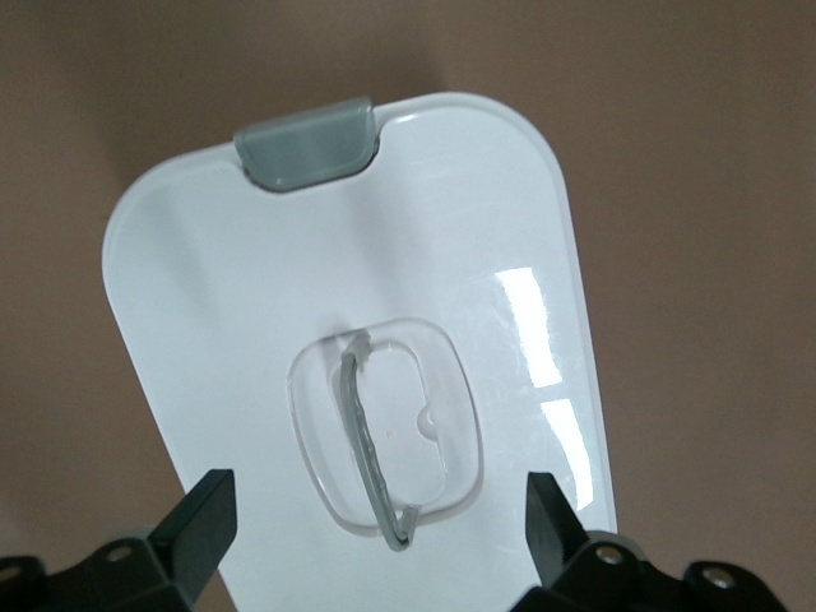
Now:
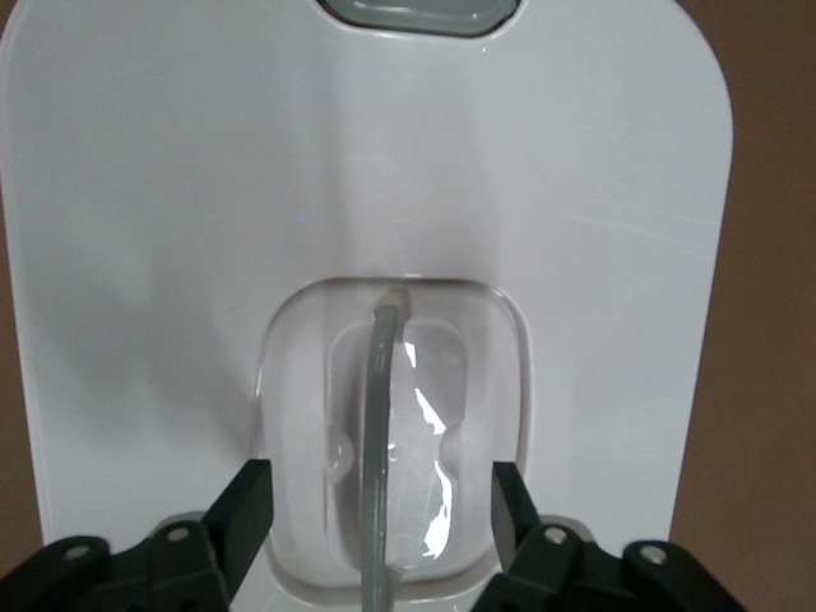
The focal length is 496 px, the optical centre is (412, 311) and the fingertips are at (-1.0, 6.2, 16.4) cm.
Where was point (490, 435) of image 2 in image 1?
[451, 409]
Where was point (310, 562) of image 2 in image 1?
[359, 512]
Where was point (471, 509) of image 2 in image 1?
[453, 459]
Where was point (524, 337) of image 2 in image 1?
[453, 345]
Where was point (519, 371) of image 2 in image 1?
[459, 366]
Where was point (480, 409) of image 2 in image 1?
[439, 394]
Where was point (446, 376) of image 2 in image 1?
[409, 379]
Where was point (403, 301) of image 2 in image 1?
[361, 349]
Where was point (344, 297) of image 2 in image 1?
[331, 347]
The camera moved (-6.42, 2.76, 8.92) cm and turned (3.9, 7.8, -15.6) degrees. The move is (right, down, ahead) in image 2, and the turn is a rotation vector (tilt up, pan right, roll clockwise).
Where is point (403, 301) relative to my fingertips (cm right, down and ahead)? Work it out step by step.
Match in image 1: (361, 349)
Lens distortion: small
With the camera's turn undone = (361, 349) rotated by (-3.9, -7.8, 15.6) degrees = (278, 359)
Shift in x = 278 - 403 = -125 px
Pixels from centre = 278 - 412 = -134 px
Depth = (focal length × move right - pixels from centre × move ahead) / shift = (496 × (-6.42) - (-134) × 8.92) / (-125) = (-3184.32 - (-1195.28)) / (-125) = -1989.04 / (-125) = 15.9 cm
Right of the camera = (x - centre x) × depth / focal length = (403 - 412) × 15.9 / 496 = -0.3 cm
Down from the camera = (y - centre y) × depth / focal length = (301 - 311) × 15.9 / 496 = -0.3 cm
Offset = (right, down, depth) - fingertips = (-0.3, -0.3, 15.9) - (-1.0, 6.2, 16.4) = (0.7, -6.5, -0.5) cm
Would closing now pinch that exact spot? no
